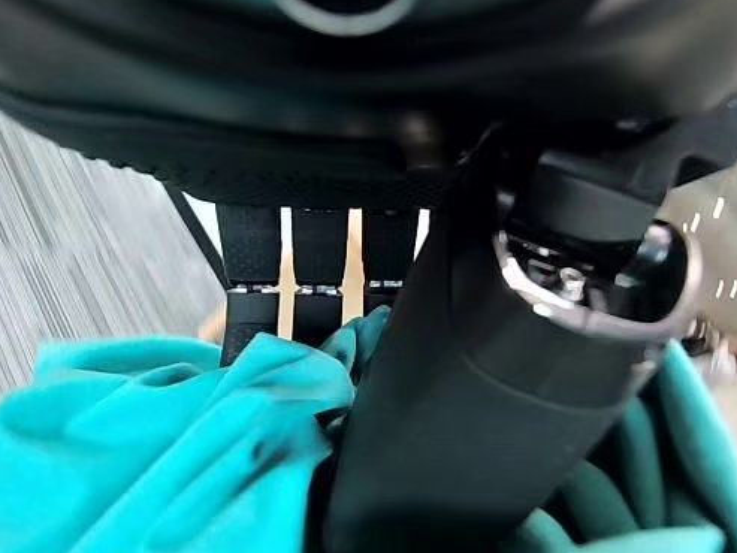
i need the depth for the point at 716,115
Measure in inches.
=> Close to 3 in.
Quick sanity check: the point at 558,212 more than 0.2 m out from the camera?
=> No
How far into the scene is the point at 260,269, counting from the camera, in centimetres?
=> I'd estimate 13 cm.
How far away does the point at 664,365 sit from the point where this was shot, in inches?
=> About 3 in from the camera.
